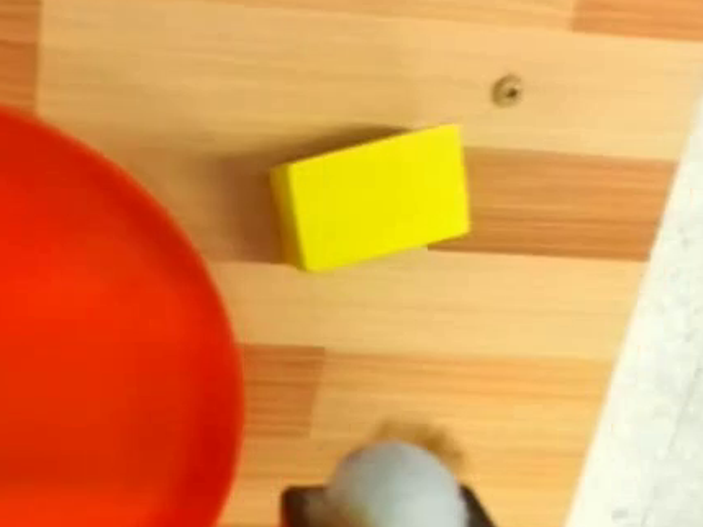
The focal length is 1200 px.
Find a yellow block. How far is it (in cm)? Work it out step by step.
Pixel: (369, 197)
Edges: (282, 221), (464, 177)
Size in pixels = √((464 - 282)² + (221 - 177)²) = 187 px
Actual size ≈ 4.3 cm
Depth = focal length × actual size / size in pixels = 1200 × 4.3 / 187 = 27.6 cm
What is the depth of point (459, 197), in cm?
28.3
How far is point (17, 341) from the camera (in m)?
0.322
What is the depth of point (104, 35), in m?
0.283
